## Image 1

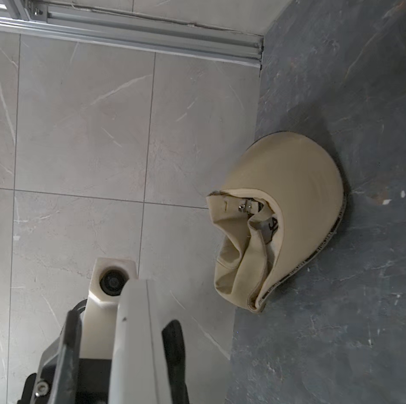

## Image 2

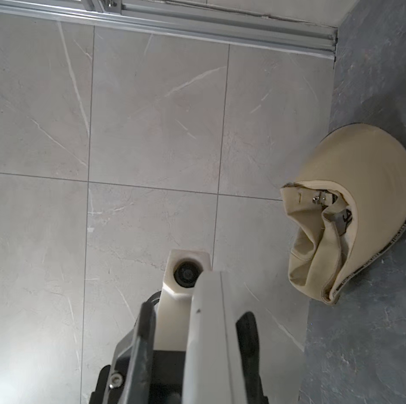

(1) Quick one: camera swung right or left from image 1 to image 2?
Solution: Left
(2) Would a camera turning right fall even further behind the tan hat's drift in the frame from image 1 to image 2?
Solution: No
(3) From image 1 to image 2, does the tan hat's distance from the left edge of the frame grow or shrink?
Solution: Grow
